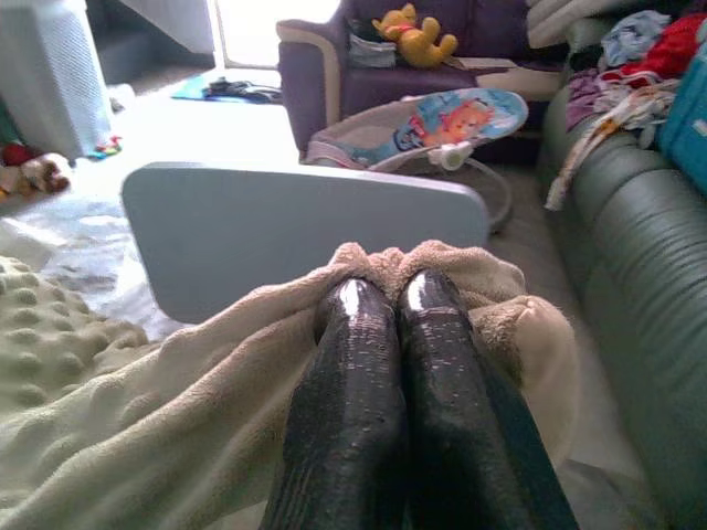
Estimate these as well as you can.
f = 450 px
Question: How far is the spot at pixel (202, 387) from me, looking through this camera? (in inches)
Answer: 3.8

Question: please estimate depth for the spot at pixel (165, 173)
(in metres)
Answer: 0.447

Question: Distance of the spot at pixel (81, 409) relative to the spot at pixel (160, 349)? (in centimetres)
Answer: 2.8

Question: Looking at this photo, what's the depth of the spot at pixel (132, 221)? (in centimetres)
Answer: 47.1

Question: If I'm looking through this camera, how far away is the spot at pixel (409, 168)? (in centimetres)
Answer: 128.9

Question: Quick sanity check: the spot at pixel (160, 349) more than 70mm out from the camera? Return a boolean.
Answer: True

